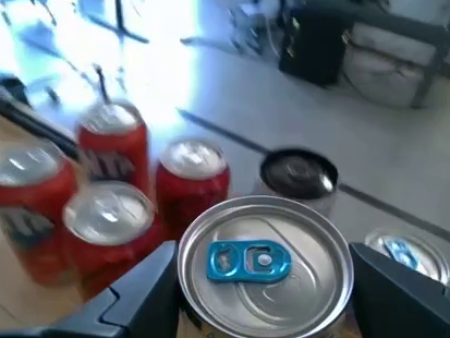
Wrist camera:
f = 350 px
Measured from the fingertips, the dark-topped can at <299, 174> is 5.3 inches away.
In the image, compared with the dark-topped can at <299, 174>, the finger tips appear lower.
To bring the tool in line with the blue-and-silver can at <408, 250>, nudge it right.
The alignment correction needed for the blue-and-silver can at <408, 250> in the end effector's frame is 3.8 inches right and 2.2 inches down.
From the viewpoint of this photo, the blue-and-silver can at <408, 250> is 8.8 inches away.
